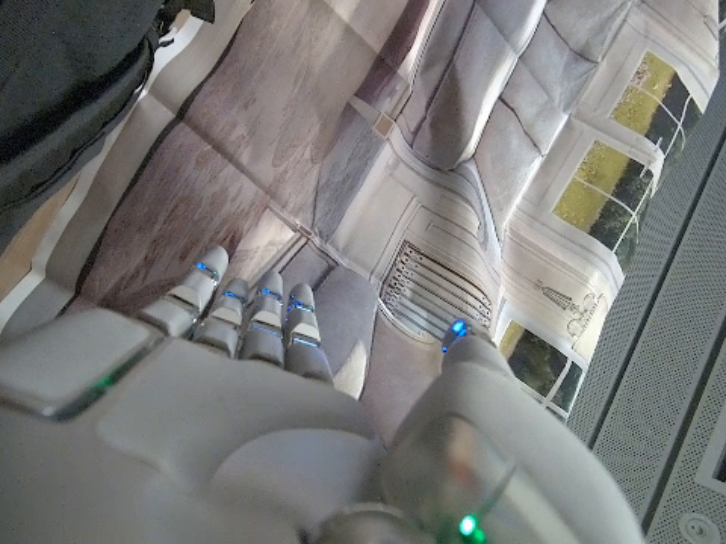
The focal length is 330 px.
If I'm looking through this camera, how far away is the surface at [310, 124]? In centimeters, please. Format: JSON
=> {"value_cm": 46.9}
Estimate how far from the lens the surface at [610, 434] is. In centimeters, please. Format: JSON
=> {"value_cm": 122.0}
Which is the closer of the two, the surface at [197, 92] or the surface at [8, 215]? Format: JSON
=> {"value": "surface at [8, 215]"}
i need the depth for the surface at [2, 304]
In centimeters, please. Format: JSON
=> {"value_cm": 32.6}
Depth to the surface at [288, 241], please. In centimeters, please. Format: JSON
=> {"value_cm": 44.2}
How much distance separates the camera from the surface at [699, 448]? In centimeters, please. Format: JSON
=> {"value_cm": 107.9}
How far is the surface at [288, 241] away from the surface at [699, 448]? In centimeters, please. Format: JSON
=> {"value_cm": 130.5}
